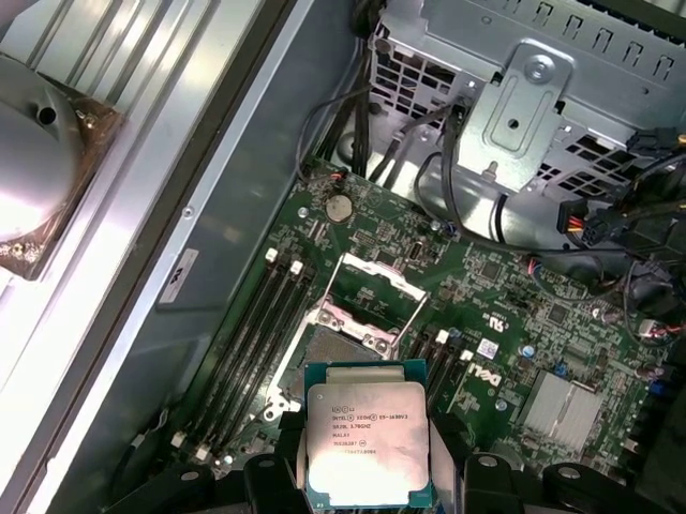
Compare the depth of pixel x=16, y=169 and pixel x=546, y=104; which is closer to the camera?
That would be pixel x=546, y=104.
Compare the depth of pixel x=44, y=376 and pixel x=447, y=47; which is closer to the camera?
That would be pixel x=447, y=47.
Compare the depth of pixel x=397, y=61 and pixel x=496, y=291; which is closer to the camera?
That would be pixel x=397, y=61.
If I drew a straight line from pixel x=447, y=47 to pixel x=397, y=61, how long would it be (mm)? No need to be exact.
Best guess: 35 mm.
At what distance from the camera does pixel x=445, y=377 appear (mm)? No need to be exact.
About 309 mm from the camera.
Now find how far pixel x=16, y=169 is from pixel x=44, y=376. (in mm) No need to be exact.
Roughly 163 mm.
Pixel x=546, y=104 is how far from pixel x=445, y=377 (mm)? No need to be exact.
~192 mm
